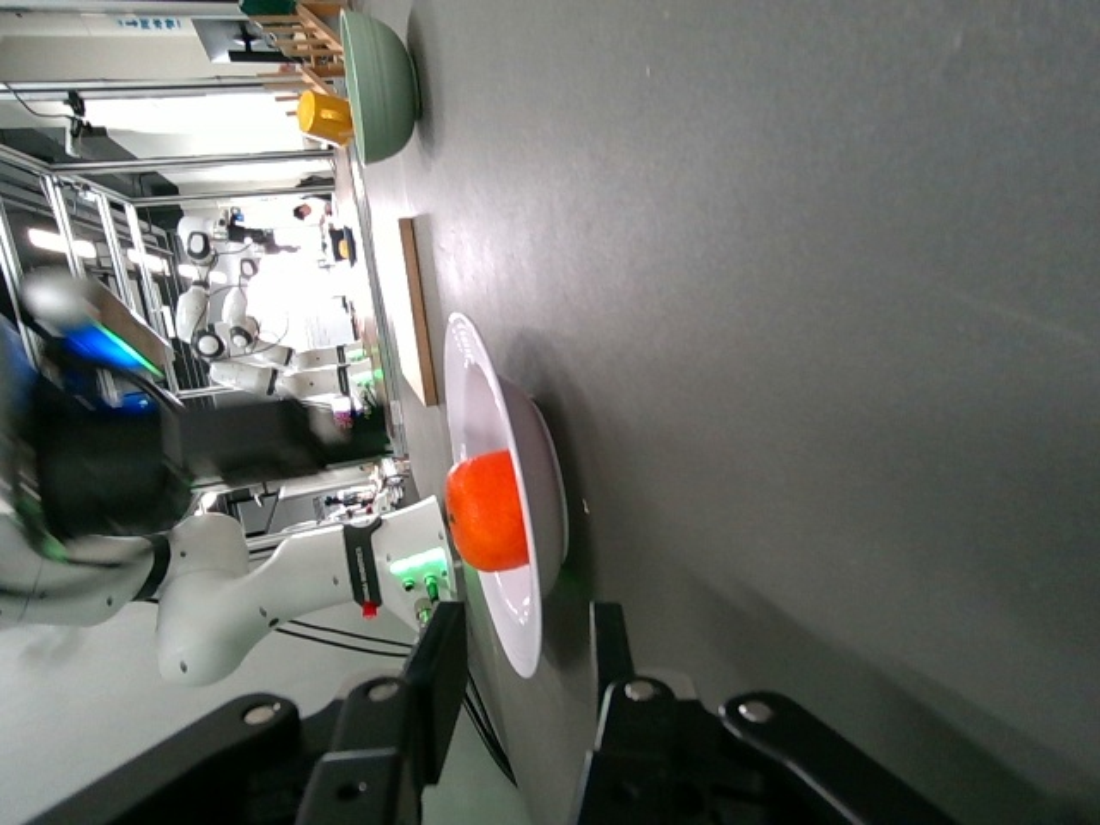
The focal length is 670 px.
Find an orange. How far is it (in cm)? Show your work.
Position in the image: (483, 494)
Endpoints: (474, 457), (495, 568)
Size in the image = sqrt((495 - 474)^2 + (568 - 457)^2) = 113 px
Real size ≈ 6.3 cm
Distance from the camera = focal length * real size / size in the image = 670 * 6.3 / 113 = 37.4 cm
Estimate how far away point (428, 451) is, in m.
1.090
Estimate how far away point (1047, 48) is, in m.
0.093
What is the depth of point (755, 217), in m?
0.164
